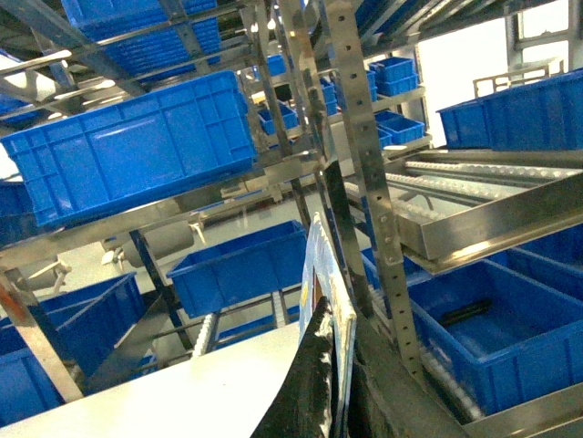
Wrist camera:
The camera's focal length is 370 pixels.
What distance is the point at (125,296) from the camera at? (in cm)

130 cm.

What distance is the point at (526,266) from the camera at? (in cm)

124 cm.

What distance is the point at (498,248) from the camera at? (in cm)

68 cm.

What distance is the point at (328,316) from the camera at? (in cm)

8 cm.

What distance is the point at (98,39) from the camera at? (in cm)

80 cm.

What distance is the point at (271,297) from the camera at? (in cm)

122 cm.

